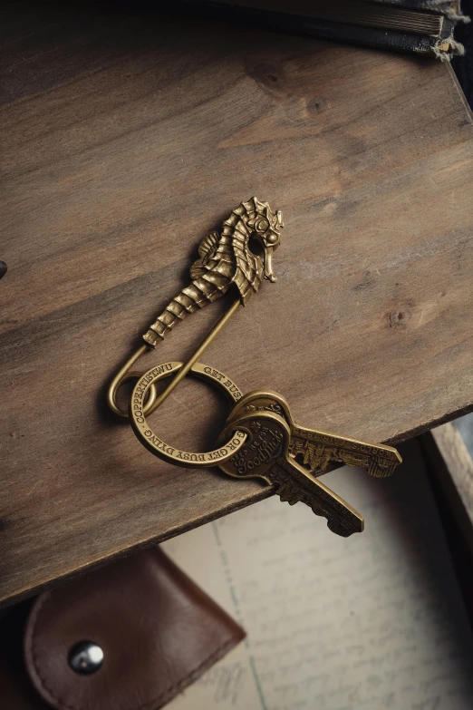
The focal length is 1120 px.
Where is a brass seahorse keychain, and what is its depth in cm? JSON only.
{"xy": [257, 410], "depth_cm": 33.0}
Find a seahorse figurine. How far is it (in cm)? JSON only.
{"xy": [226, 264], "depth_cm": 34.7}
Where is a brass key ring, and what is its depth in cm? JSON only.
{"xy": [172, 450], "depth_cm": 32.2}
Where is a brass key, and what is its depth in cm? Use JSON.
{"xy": [320, 441], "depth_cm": 33.6}
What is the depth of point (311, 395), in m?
0.35
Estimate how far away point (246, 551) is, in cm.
44.9
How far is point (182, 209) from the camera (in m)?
0.36
